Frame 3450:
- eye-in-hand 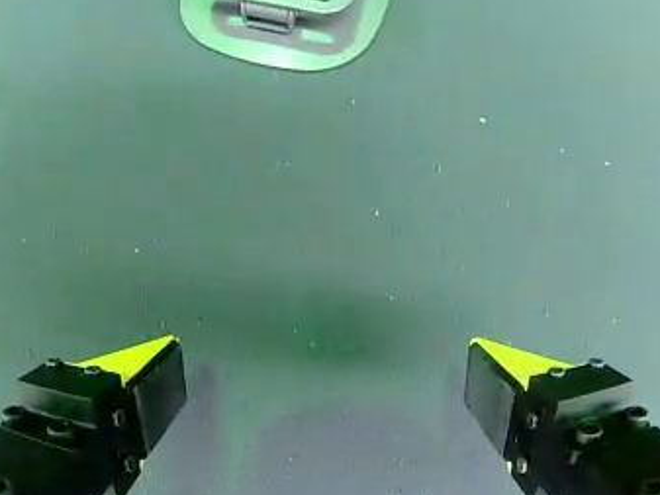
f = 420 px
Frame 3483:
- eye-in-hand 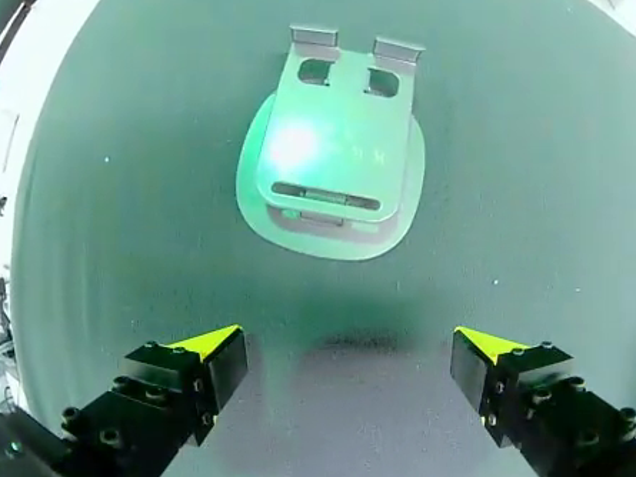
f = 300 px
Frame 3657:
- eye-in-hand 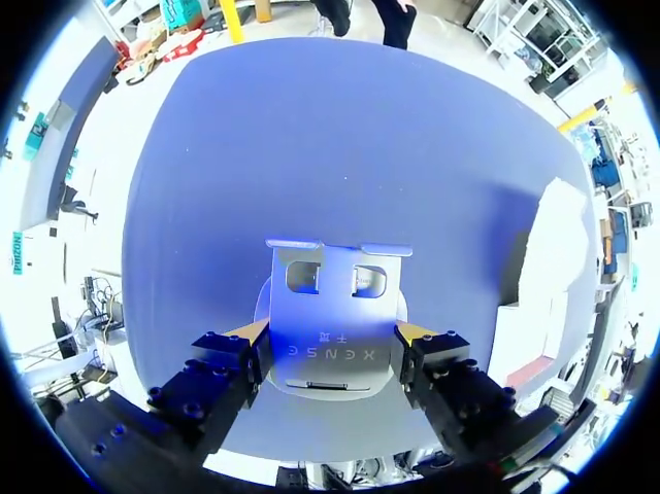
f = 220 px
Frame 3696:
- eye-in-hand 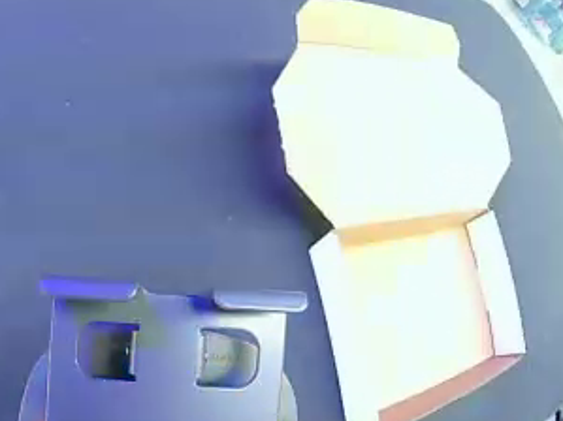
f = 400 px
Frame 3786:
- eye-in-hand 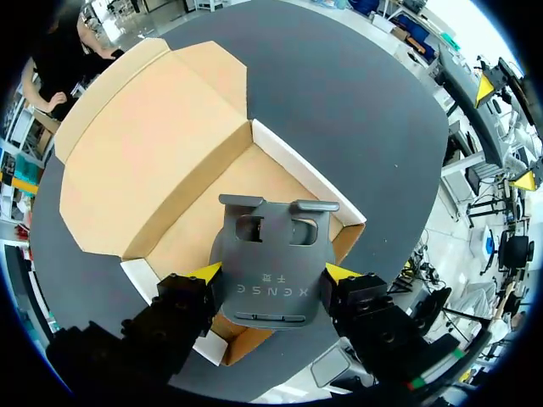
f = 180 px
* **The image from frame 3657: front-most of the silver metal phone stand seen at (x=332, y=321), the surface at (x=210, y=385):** the surface at (x=210, y=385)
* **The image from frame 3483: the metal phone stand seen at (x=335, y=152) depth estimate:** 0.113 meters
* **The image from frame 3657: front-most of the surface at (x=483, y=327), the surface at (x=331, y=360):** the surface at (x=331, y=360)
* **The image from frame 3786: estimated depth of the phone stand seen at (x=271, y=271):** 0.086 meters
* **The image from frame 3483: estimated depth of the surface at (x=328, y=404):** 0.125 meters
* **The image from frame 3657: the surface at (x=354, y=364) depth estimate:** 0.089 meters
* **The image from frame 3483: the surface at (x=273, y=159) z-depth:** 0.113 meters
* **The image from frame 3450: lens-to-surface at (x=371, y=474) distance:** 0.138 meters
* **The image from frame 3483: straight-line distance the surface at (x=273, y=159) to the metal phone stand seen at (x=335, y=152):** 0.024 meters
